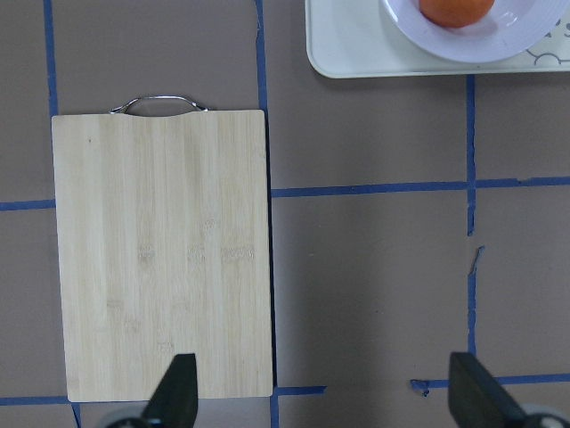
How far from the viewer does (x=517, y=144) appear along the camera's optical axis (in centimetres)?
47.6

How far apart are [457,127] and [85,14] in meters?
0.442

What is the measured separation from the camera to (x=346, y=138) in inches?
18.70

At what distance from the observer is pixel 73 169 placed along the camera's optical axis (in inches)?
18.11

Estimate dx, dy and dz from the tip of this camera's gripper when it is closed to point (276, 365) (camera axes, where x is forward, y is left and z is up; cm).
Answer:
(33.1, 2.7, -12.2)

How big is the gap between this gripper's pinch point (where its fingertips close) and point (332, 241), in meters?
0.326

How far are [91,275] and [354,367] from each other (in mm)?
325

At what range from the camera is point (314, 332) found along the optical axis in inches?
19.30

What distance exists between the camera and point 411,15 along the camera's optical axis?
18.07 inches

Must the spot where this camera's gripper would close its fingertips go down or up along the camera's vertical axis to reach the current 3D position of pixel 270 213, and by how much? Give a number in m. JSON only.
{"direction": "up", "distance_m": 0.058}

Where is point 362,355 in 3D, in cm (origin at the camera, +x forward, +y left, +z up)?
(49.3, -8.9, -17.0)

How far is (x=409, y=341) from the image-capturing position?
1.615 ft

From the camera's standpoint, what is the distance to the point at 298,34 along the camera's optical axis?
46.6cm

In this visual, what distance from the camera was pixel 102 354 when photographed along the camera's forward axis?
0.474m

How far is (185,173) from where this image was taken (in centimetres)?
46.2

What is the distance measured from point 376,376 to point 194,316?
228 mm

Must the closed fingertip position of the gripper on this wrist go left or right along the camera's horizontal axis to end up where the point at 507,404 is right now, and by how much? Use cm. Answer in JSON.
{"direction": "right", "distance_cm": 4.8}

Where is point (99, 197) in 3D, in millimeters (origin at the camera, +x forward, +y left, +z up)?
(462, 213, 18)

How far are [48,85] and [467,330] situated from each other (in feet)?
1.852

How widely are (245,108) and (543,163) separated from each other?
0.352m

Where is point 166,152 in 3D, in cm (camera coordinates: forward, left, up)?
(46.0, 13.7, 6.7)

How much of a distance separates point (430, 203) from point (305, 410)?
0.289 metres
